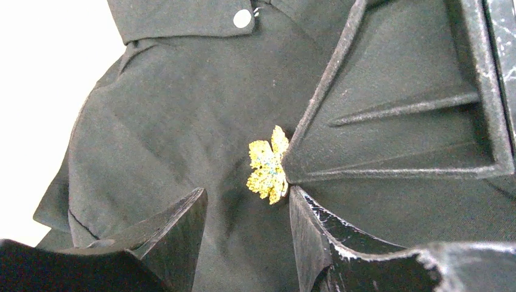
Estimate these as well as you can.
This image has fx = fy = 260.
To center on the golden maple-leaf brooch, the arm must translate right.
